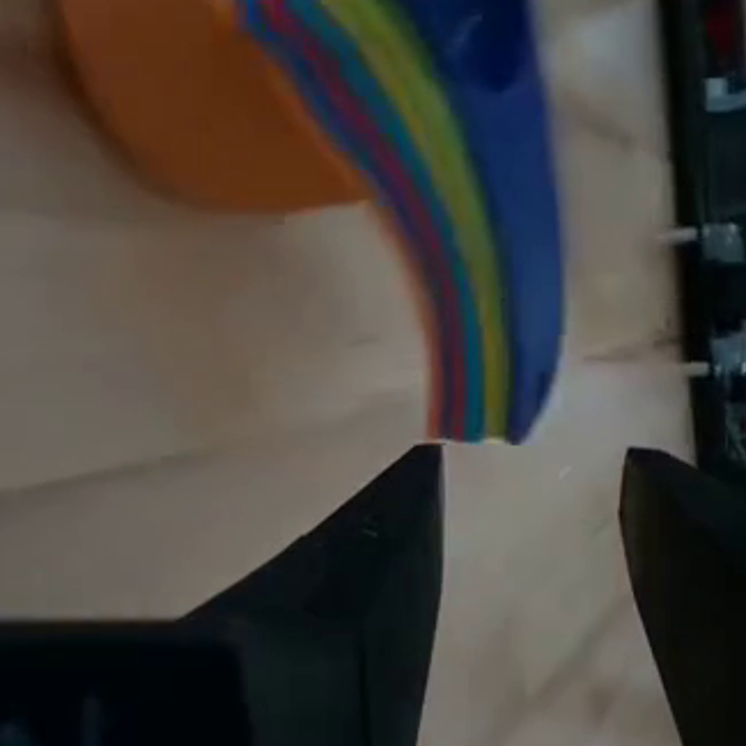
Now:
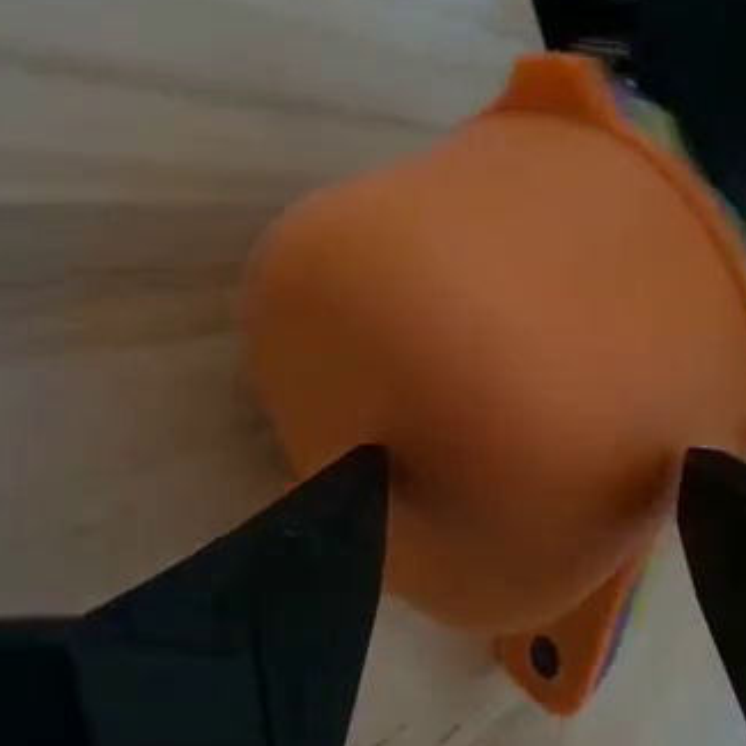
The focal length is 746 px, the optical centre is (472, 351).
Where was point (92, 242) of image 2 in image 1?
out of view
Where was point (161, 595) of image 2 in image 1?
on the gripper
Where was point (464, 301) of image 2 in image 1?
out of view
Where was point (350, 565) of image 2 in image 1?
on the gripper
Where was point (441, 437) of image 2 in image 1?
moved
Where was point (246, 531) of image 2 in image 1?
on the gripper
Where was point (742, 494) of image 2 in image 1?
on the gripper
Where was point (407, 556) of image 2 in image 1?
moved
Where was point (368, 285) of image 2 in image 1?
out of view
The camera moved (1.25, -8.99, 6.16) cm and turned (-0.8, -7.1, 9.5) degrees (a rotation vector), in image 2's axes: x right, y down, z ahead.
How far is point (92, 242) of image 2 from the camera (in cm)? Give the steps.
In image 1: out of view, so can't triangulate
Depth by eye ≈ 12.8 cm
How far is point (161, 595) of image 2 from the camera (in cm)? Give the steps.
In image 1: it moves with the camera, so can't triangulate
Depth by eye ≈ 6.2 cm
